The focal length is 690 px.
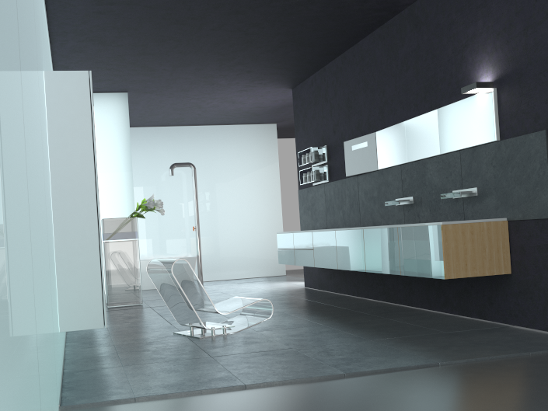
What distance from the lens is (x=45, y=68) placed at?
21.0 feet

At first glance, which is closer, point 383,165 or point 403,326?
point 403,326

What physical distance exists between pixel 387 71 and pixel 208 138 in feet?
26.0

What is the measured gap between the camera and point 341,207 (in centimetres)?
1112

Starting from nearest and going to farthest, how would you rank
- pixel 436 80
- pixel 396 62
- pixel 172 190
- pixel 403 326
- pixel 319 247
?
1. pixel 403 326
2. pixel 436 80
3. pixel 396 62
4. pixel 319 247
5. pixel 172 190

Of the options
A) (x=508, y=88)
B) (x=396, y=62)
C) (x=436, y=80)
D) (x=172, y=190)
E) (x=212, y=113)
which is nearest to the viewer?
(x=508, y=88)

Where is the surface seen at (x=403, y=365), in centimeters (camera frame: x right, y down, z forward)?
(100, 123, 533)

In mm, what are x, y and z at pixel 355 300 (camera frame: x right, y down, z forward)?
(1213, 1414, 10302)

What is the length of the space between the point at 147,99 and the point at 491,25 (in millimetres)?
7653

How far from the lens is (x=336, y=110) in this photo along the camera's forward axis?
11.2 metres

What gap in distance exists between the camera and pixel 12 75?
2246mm

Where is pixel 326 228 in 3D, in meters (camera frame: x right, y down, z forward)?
(0.90, 0.39, 11.80)

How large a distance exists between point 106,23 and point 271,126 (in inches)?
350

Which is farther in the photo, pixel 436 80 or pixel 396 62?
pixel 396 62

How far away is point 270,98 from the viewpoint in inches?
550

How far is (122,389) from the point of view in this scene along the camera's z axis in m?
4.98

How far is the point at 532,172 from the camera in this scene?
6594mm

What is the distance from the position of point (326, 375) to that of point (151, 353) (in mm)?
2115

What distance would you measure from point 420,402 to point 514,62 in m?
3.88

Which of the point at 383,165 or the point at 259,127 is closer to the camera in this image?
the point at 383,165

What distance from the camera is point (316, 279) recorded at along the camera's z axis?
12460 mm

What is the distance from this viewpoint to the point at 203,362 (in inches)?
232

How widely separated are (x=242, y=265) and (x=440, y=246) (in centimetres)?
1026
